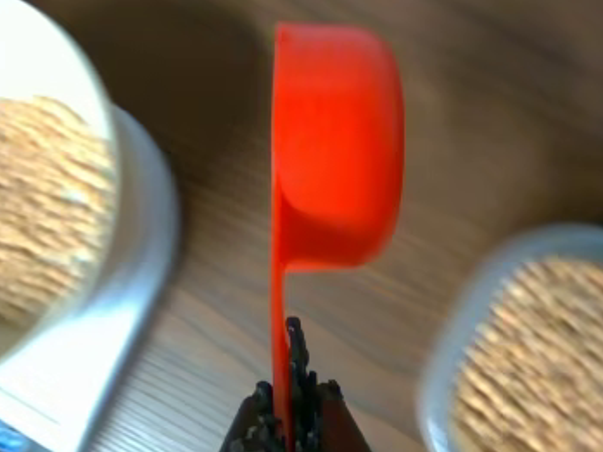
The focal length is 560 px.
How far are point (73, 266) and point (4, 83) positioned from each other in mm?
96

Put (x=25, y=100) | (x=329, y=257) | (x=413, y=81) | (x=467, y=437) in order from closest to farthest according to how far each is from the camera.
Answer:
(x=329, y=257) < (x=467, y=437) < (x=25, y=100) < (x=413, y=81)

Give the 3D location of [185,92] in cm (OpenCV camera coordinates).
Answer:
(-6.4, -7.4, 31.0)

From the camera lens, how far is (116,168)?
205 millimetres

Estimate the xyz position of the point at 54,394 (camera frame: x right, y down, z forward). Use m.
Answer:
(-0.127, 0.087, 0.280)

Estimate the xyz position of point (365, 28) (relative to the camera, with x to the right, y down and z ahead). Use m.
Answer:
(0.034, -0.105, 0.303)

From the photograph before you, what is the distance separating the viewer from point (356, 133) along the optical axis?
11.0 centimetres

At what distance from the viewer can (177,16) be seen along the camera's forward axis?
12.40 inches

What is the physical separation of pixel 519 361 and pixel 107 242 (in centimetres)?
16.7

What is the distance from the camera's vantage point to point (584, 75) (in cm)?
28.8

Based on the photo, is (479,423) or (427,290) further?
(427,290)

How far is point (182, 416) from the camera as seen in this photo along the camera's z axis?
292mm

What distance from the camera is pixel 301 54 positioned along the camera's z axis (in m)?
0.115

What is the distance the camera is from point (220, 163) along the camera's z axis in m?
0.304

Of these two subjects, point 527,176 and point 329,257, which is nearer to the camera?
point 329,257

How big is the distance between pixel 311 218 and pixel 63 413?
232mm

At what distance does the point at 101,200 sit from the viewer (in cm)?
26.6

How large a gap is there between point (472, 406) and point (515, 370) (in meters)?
0.023

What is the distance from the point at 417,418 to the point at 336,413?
0.726ft

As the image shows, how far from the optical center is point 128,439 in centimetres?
29.4

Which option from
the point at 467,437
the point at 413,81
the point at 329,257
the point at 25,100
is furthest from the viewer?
the point at 413,81

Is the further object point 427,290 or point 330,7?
point 330,7

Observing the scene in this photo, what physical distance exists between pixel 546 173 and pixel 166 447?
24.2 centimetres
